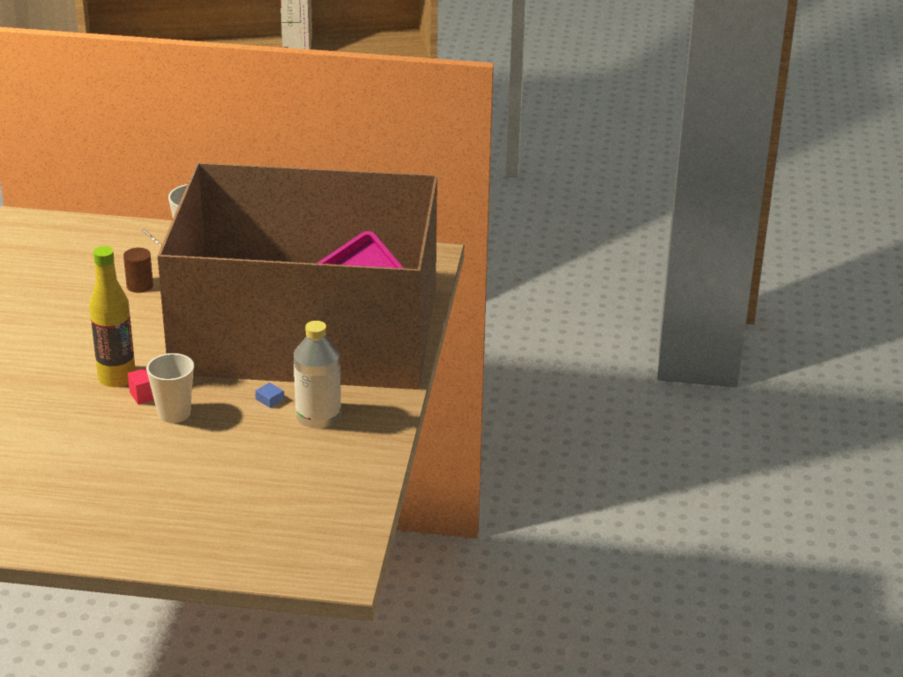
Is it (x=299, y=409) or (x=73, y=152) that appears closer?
(x=299, y=409)

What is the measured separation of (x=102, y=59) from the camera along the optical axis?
3371 mm

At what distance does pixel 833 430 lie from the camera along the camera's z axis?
4258 millimetres

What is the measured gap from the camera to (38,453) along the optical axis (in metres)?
2.627

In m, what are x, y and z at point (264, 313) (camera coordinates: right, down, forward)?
(-0.287, -0.039, 2.720)

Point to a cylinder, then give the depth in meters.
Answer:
(138, 270), 2.973 meters

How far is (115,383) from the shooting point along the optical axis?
276.6cm

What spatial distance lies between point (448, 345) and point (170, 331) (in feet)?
3.207

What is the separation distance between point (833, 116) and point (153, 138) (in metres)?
2.859

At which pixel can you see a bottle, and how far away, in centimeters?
[317, 379], 263.8 centimeters

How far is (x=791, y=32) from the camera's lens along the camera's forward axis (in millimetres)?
4172

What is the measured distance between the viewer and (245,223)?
2.979 meters

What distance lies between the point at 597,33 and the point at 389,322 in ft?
11.948

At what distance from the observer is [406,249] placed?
2982mm

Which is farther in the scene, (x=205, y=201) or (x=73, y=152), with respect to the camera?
(x=73, y=152)

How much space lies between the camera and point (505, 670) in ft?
11.709

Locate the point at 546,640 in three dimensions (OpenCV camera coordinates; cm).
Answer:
(19.5, 62.2, 364.3)

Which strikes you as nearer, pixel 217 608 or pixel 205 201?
pixel 205 201

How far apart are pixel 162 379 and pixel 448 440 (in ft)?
3.985
